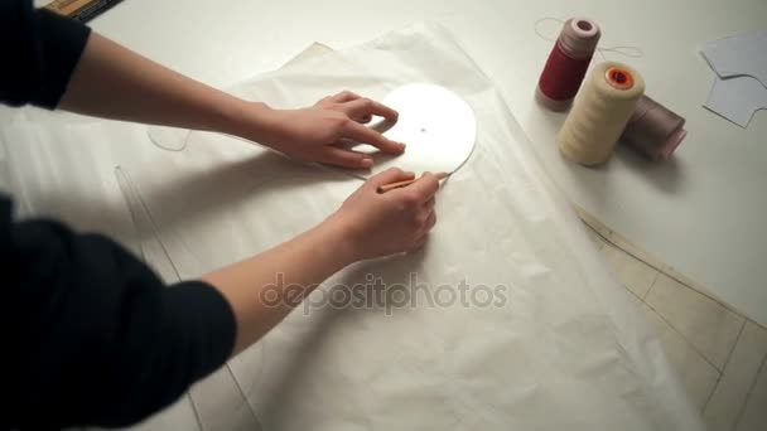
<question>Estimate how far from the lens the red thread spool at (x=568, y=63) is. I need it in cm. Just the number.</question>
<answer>66.9</answer>
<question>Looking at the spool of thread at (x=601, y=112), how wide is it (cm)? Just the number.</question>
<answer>6.1</answer>
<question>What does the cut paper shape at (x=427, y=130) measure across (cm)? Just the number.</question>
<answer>14.5</answer>
